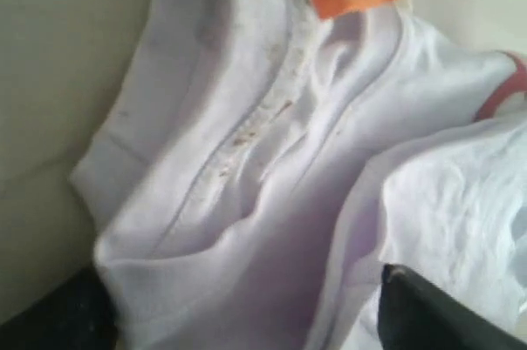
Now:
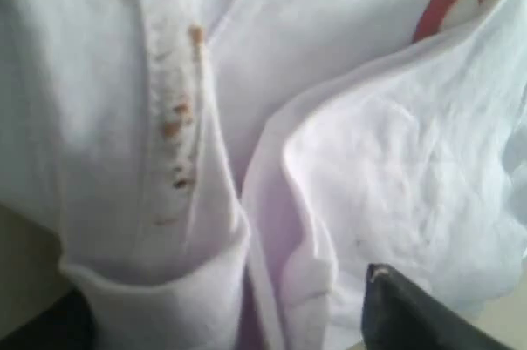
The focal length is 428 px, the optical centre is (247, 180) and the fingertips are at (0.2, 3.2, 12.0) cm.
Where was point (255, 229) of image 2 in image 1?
[344, 234]
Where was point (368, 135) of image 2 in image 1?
[431, 186]
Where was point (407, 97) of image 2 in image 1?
[463, 161]
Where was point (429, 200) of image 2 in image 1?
[459, 248]
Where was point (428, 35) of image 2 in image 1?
[486, 118]
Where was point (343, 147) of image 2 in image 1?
[414, 191]
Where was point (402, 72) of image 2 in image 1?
[466, 142]
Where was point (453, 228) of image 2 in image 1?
[472, 275]
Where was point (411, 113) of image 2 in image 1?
[462, 175]
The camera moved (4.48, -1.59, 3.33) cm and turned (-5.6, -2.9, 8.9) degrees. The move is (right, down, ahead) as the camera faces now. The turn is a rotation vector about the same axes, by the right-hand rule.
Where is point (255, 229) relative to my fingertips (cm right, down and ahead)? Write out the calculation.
Same point in image 1: (344, 234)
Lens distortion: small
Without the rotation = (344, 234) rotated by (5.6, 2.9, -8.9) degrees = (370, 175)
Disparity in x = 370 - 255 = 115 px
Pixels from centre = 370 - 247 = 123 px
Depth = (focal length * move right - pixels from centre * move ahead) / disparity = (428 * 4.48 - 123 * 3.33) / 115 = (1917.44 - 409.59) / 115 = 1507.85 / 115 = 13.1 cm
Right of the camera = (x - centre x) * depth / focal length = (255 - 247) * 13.1 / 428 = 0.2 cm
Down from the camera = (y - centre y) * depth / focal length = (229 - 180) * 13.1 / 428 = 1.5 cm
Offset = (right, down, depth) - fingertips = (0.2, 1.5, 13.1) - (0.2, 3.2, 12.0) = (0.0, -1.7, 1.1) cm
Between the fingers? no
